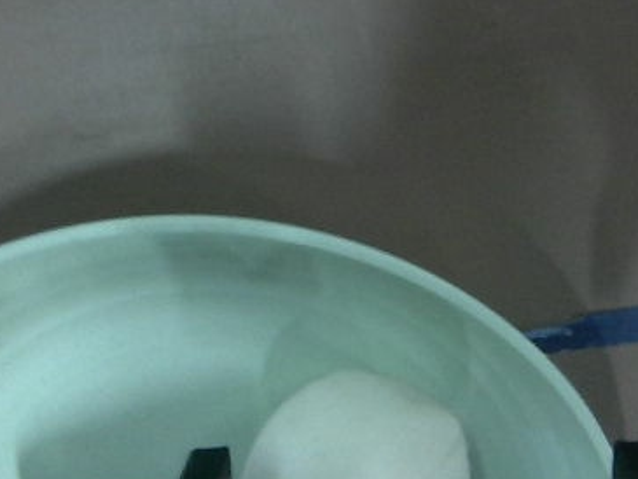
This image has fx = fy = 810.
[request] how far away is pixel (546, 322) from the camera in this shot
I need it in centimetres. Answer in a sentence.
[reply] The distance between the lens and pixel (546, 322) is 19.6cm.
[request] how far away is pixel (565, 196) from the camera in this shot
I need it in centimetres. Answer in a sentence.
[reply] The distance between the lens and pixel (565, 196) is 18.4cm.
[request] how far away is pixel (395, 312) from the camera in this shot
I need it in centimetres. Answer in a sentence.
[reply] The distance between the lens and pixel (395, 312) is 18.0cm.
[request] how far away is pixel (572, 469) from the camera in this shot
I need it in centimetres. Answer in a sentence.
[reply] The distance between the lens and pixel (572, 469) is 18.6cm.
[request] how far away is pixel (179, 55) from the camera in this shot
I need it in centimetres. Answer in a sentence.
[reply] The distance between the lens and pixel (179, 55) is 17.2cm.
